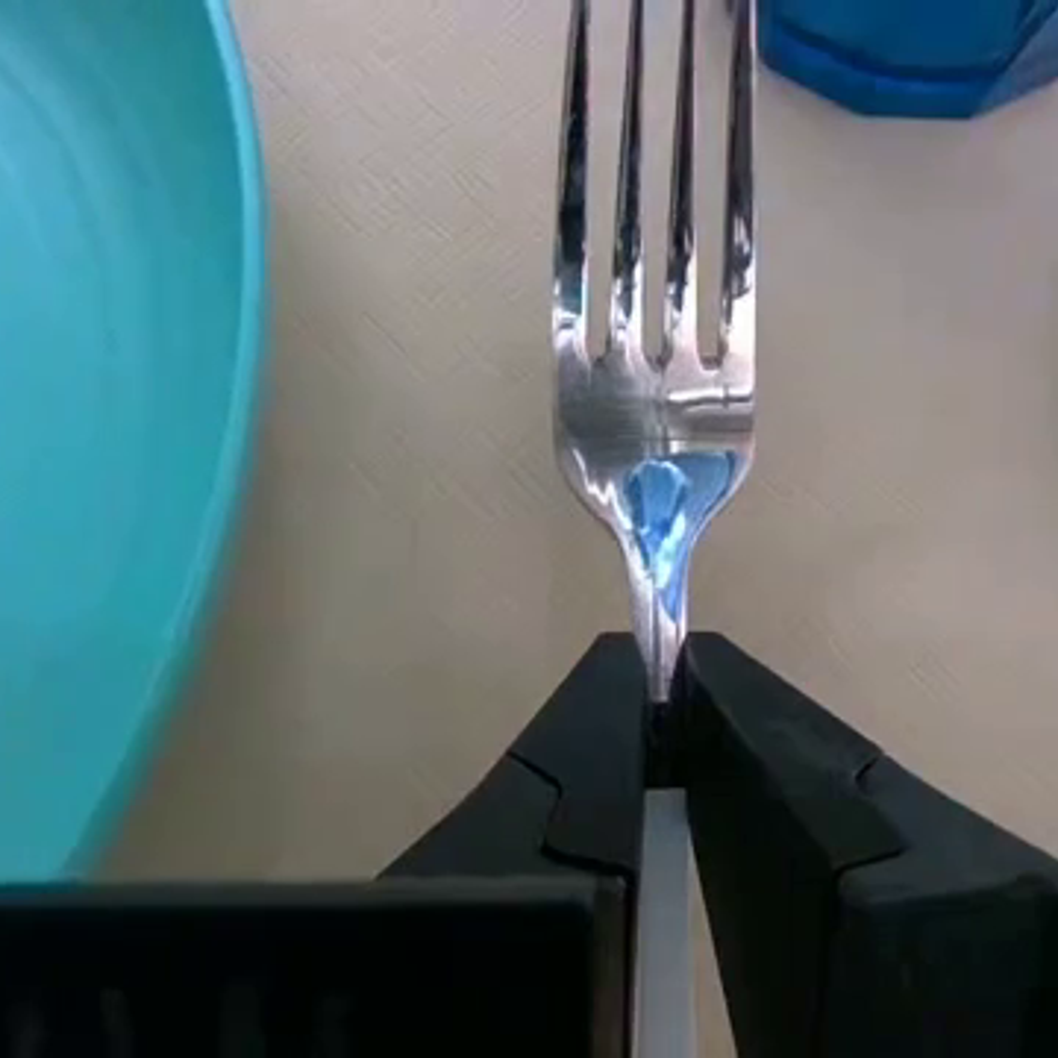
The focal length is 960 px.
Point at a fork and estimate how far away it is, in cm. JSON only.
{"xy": [656, 407], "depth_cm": 10.9}
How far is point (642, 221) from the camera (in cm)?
11.9
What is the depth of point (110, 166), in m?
0.144
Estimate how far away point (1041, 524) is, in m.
0.131
